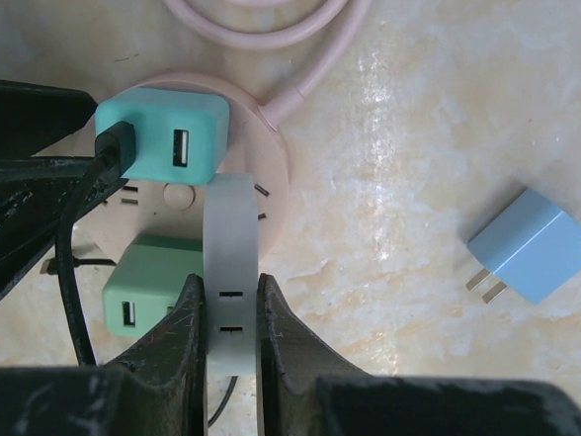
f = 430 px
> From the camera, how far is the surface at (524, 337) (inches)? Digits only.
10.5
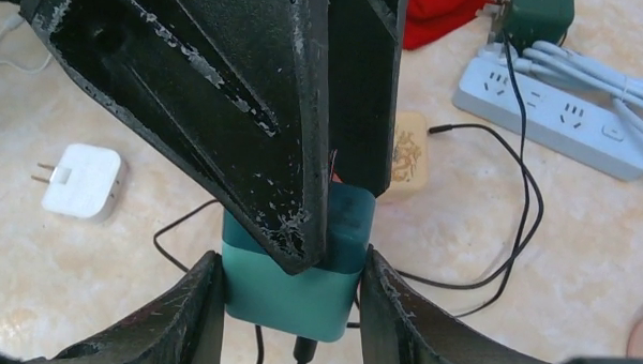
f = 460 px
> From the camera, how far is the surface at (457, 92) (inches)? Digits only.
16.8
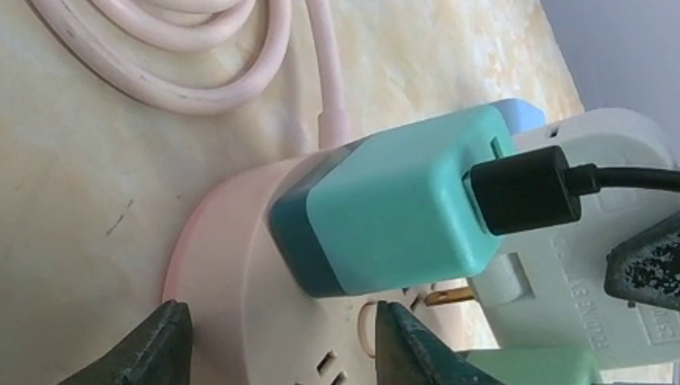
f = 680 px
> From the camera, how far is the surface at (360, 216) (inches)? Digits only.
5.4
